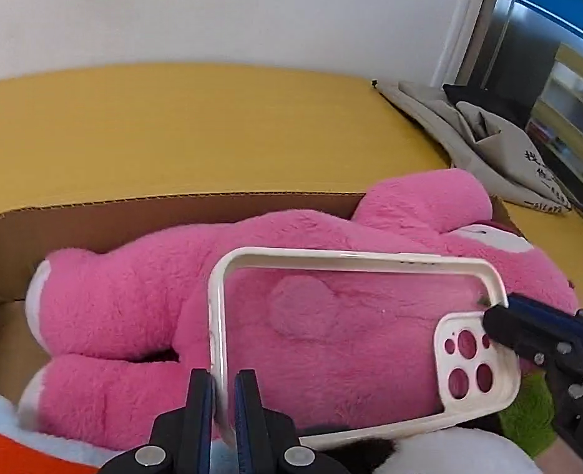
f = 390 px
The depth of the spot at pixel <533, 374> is 7 inches.
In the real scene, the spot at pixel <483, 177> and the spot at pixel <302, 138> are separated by 11 inches, point to point.
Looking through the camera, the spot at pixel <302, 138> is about 20 inches away.
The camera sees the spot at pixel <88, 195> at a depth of 13 inches.
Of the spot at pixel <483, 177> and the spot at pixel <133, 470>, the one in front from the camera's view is the spot at pixel <133, 470>.
